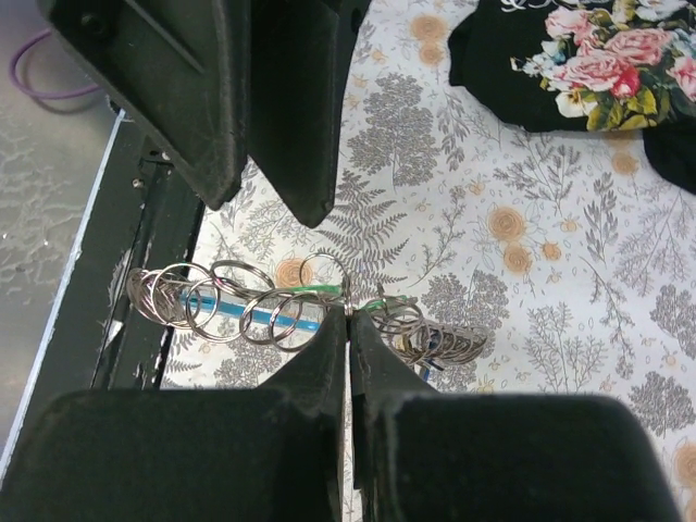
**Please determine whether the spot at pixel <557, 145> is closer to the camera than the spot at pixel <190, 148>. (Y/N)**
N.

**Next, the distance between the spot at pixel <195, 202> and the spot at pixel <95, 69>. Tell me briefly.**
Somewhere around 37 cm.

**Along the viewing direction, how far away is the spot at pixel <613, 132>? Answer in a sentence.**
I'd say 50 cm.

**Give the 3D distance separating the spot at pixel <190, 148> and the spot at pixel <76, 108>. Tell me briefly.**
Roughly 53 cm in a straight line.

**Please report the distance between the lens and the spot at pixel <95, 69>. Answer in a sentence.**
The spot at pixel <95, 69> sits about 12 cm away.

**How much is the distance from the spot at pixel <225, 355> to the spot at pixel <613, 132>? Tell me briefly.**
About 51 cm.

